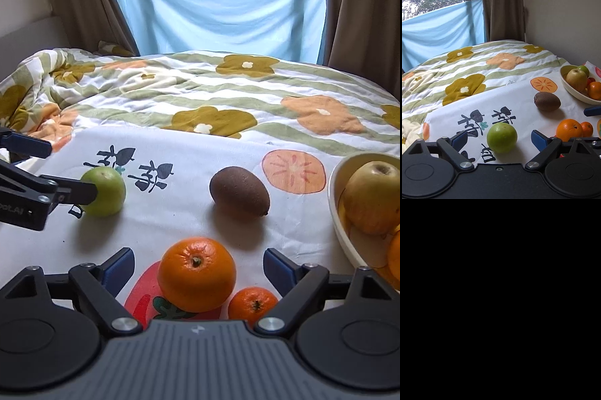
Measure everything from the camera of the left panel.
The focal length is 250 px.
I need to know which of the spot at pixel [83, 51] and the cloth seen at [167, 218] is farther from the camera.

spot at pixel [83, 51]

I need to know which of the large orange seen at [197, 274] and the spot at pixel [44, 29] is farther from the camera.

spot at pixel [44, 29]

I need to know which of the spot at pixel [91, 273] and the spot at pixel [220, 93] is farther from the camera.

spot at pixel [220, 93]

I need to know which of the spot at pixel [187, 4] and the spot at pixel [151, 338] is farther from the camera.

spot at pixel [187, 4]

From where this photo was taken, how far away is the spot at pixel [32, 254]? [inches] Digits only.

8.7

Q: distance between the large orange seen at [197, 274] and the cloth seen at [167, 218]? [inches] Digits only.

3.8

